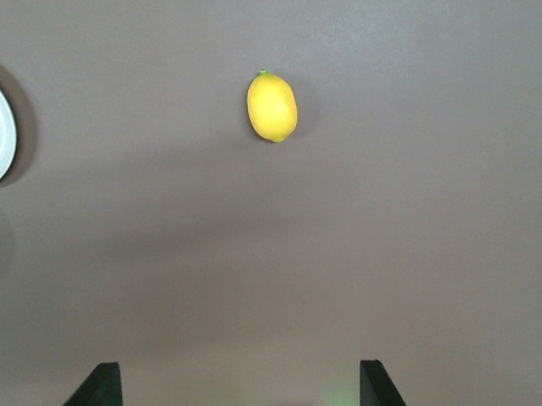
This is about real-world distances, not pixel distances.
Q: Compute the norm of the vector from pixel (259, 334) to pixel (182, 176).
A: About 28.0 centimetres.
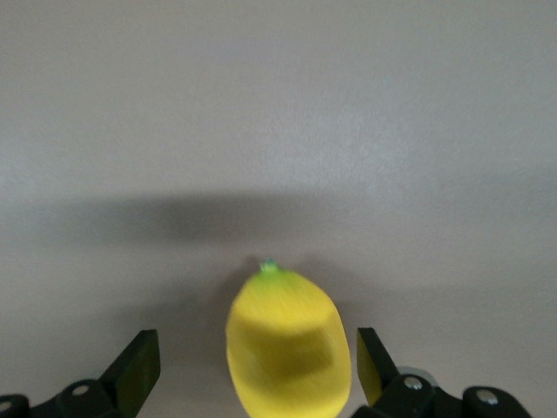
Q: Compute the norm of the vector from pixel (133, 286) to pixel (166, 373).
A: About 5.6 centimetres.
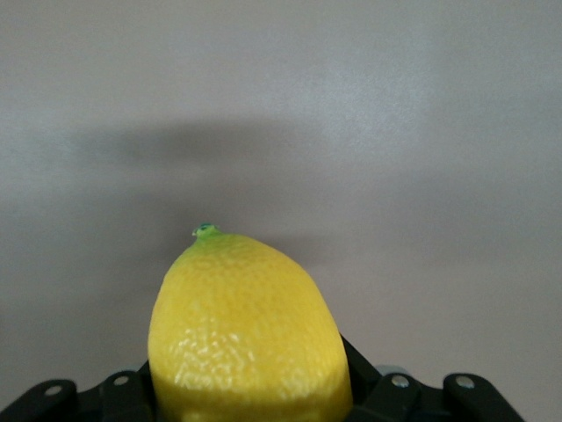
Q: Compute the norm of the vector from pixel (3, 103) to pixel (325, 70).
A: About 24.7 centimetres.
